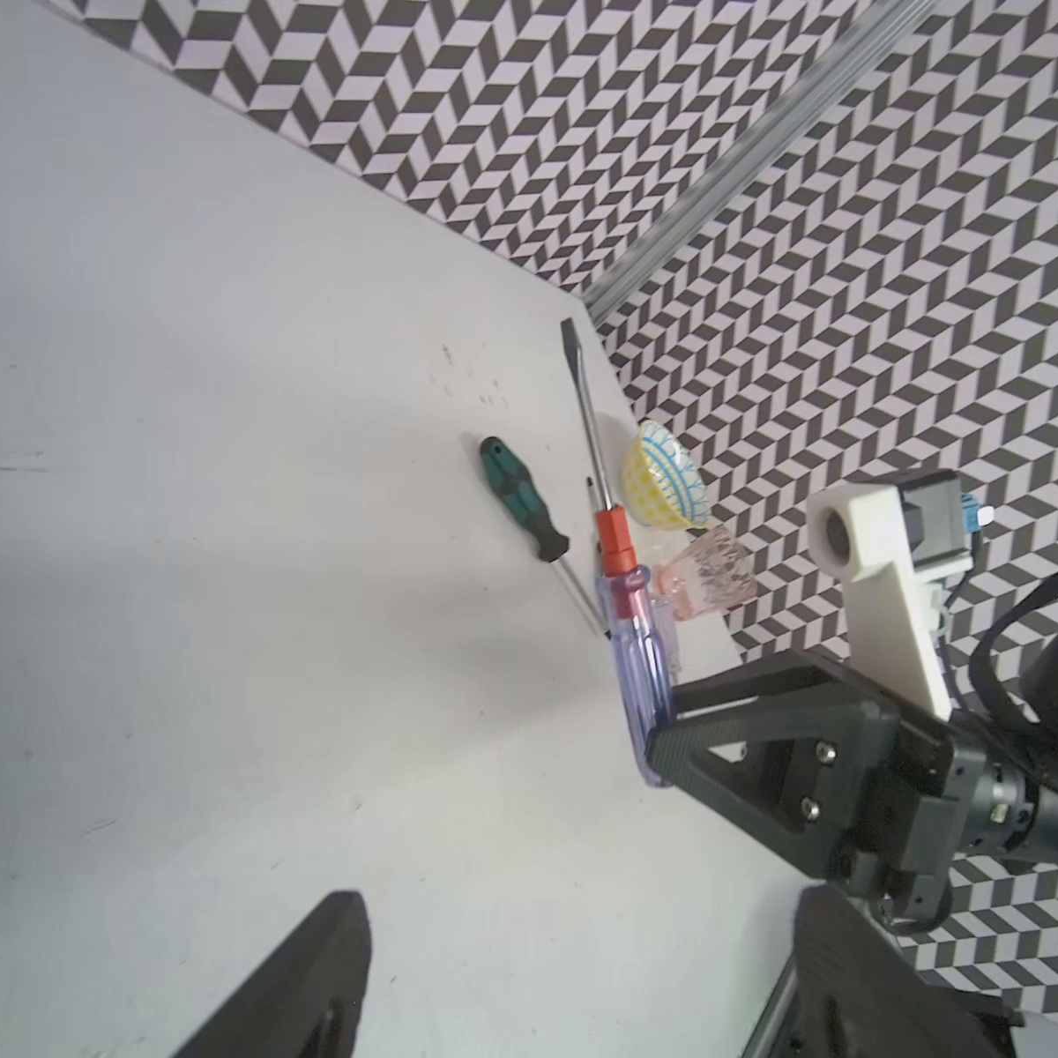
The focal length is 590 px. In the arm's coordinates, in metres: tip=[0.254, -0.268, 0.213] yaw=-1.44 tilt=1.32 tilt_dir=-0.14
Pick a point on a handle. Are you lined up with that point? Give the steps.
Handle: pixel (506, 472)
Where the gripper would land if lowered straight down: (124, 1018)
Error right in the picture ≈ 0.117 m
Error up in the picture ≈ 0.325 m
Picture right, in the arm's axes = (cos(yaw), sin(yaw)) = (cos(-1.44), sin(-1.44)) = (0.130, -0.991)
Picture up, in the arm's axes = (-sin(yaw), cos(yaw)) = (0.991, 0.130)
Move = error right × picture right + error up × picture up = 0.117 × (0.130, -0.991) + 0.325 × (0.991, 0.130) = (0.337, -0.074) m
Target = tip + move = (0.254, -0.268) + (0.337, -0.074) = (0.591, -0.342) m
Length of the move = √(0.337² + (-0.074)²) = 0.345 m
Lined up (within 0.02 m)? 0.345 ≥ 0.02, so no
